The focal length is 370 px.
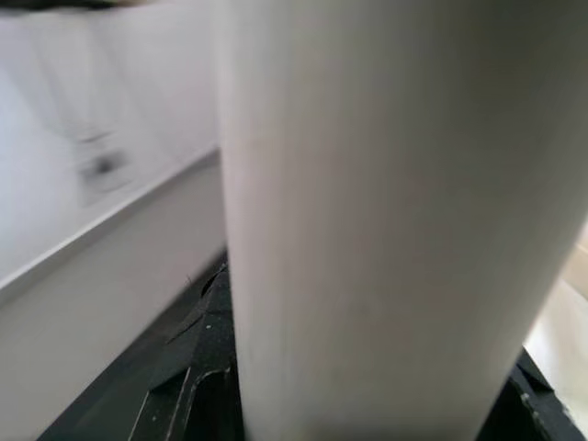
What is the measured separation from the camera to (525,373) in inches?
2.55

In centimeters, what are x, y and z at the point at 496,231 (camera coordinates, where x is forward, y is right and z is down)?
(4.7, 2.5, 0.2)

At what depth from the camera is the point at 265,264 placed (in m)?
0.055

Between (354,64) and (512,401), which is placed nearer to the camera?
(354,64)

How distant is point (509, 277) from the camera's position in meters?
0.051

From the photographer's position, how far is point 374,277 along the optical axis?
0.050m

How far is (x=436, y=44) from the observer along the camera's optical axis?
3.8 cm

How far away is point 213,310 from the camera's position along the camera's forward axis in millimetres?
71

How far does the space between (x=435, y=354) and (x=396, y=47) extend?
0.043 m

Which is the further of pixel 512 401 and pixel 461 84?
pixel 512 401

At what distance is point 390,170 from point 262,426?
4.7 centimetres

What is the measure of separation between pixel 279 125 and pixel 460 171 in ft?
0.073

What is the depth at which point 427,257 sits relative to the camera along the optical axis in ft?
0.156

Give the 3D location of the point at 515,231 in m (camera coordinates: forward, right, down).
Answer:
(0.047, 0.028, 0.002)

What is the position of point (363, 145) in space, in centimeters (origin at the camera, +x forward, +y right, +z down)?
(4.4, 0.8, -0.8)

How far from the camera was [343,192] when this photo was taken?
4.6cm

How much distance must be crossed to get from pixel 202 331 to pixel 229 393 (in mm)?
12

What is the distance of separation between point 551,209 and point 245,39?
0.043 metres

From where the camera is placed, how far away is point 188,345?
0.064m

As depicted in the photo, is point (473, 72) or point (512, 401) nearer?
point (473, 72)
